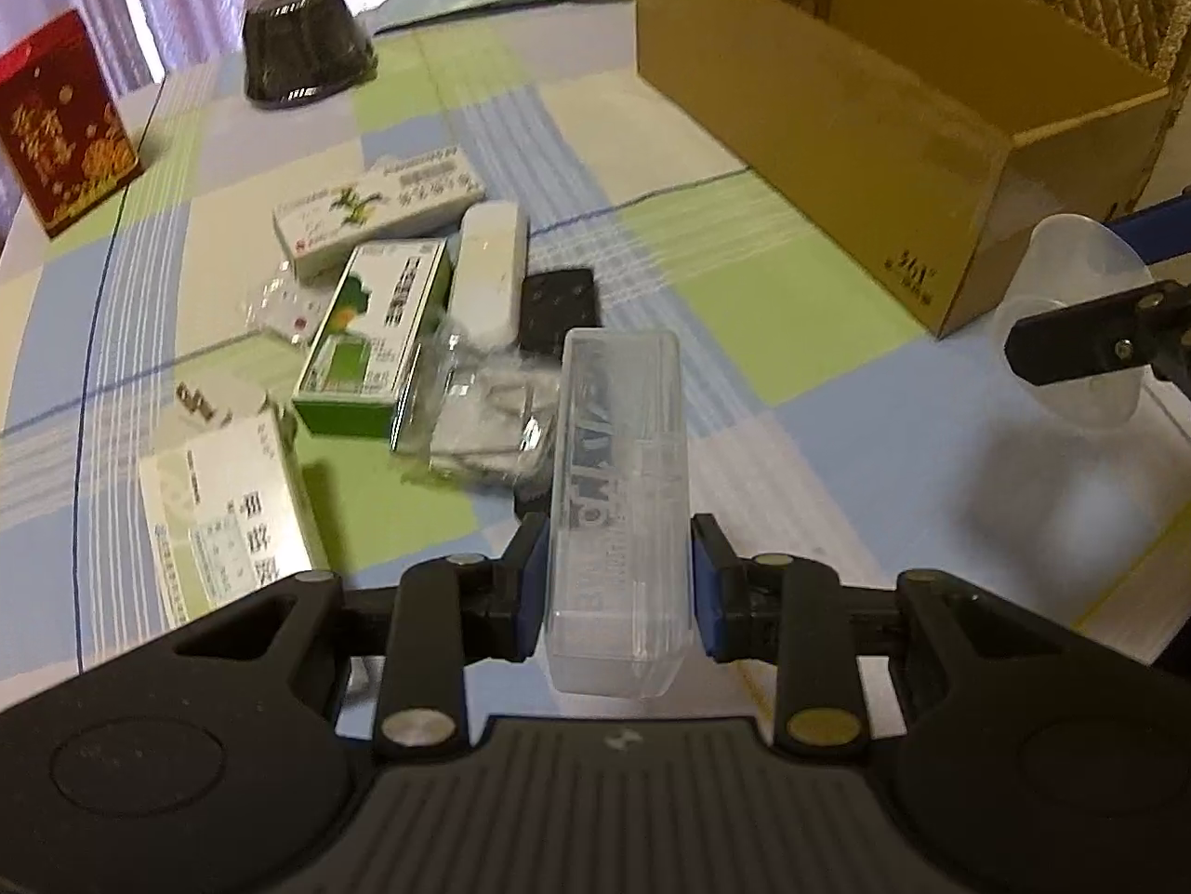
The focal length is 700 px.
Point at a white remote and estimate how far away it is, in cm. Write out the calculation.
Location: (491, 260)
Endpoints: (455, 270), (523, 278)
Size in pixels = √((523 - 455)² + (278 - 270)²) = 68 px
Real size ≈ 3.9 cm
Distance from the camera = focal length × real size / size in pixels = 700 × 3.9 / 68 = 40.1 cm
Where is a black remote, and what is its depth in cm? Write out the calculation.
Location: (556, 307)
Endpoints: (520, 313), (601, 313)
Size in pixels = 601 - 520 = 81 px
Real size ≈ 4.2 cm
Distance from the camera = focal length × real size / size in pixels = 700 × 4.2 / 81 = 36.3 cm
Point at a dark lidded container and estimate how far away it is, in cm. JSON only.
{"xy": [305, 37], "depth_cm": 50.2}
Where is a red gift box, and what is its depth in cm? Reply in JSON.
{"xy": [54, 121], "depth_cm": 38.0}
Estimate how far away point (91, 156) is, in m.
0.42
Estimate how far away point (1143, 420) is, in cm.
31.5
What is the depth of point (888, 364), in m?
0.35
